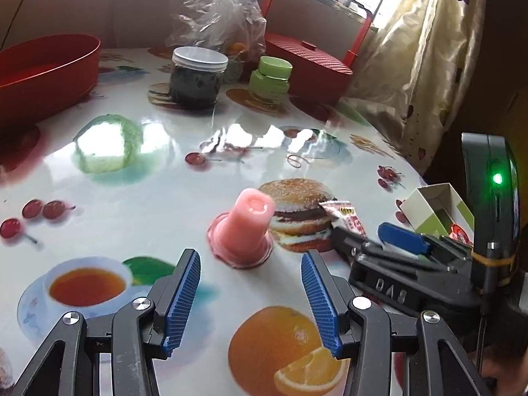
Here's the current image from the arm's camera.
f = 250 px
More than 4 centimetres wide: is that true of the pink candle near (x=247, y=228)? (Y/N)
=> Y
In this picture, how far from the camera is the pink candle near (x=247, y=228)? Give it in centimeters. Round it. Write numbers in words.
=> fifteen centimetres
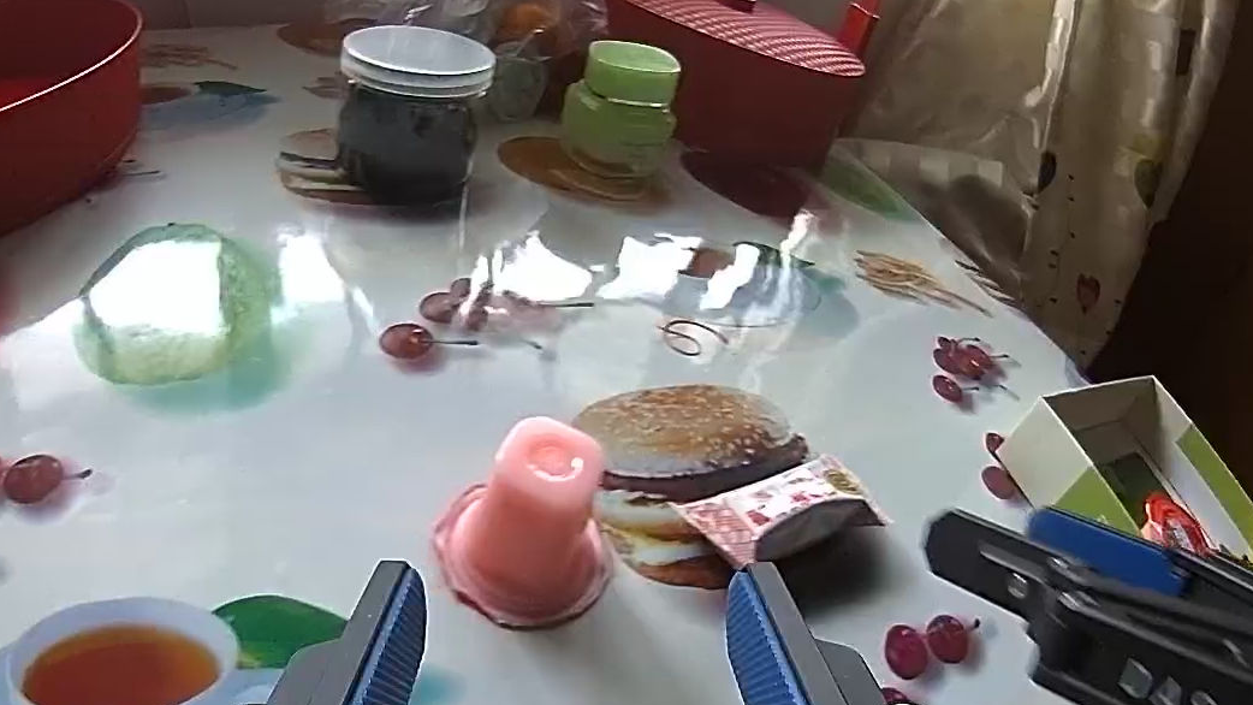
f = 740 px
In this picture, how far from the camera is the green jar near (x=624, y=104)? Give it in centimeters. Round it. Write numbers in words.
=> thirty-six centimetres
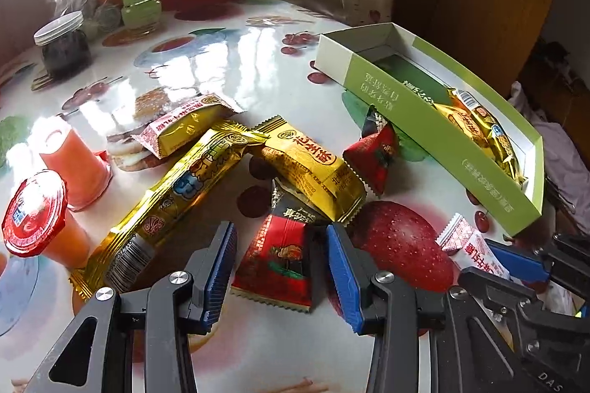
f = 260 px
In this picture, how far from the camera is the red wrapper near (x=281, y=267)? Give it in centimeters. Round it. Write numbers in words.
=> eleven centimetres
